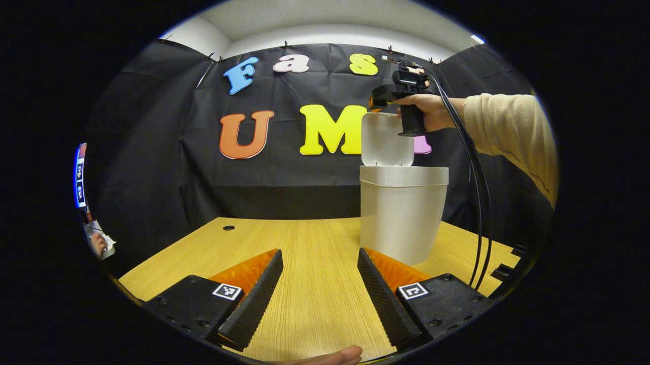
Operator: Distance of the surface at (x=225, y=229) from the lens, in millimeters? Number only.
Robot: 511
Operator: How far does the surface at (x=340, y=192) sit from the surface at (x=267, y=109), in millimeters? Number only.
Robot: 586
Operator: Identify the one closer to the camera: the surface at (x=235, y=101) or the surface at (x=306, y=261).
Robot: surface at (x=306, y=261)
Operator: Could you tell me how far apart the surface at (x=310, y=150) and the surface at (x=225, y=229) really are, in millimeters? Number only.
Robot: 522
